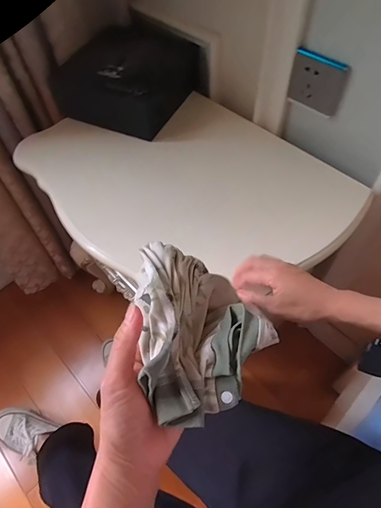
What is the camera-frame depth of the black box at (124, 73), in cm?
69.0
